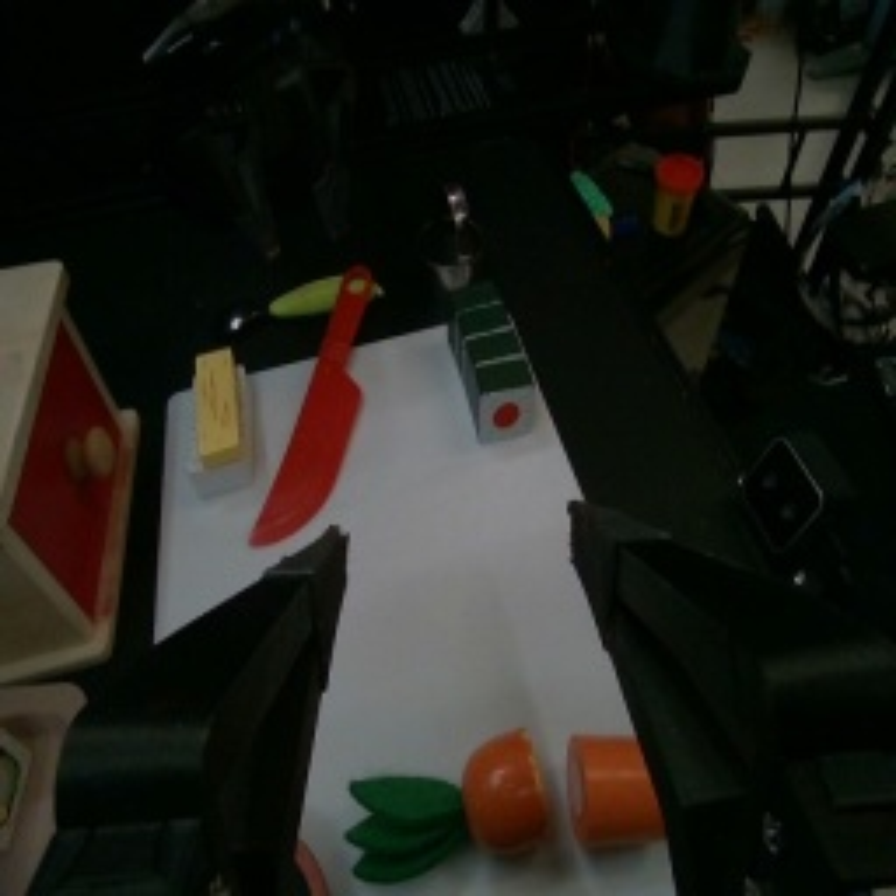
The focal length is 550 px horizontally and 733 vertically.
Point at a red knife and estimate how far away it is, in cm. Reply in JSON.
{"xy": [320, 442], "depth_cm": 37.7}
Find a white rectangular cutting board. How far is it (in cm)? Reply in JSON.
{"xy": [467, 621], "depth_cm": 31.7}
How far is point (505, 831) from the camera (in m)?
0.240
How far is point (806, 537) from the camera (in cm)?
31.2
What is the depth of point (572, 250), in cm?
48.9
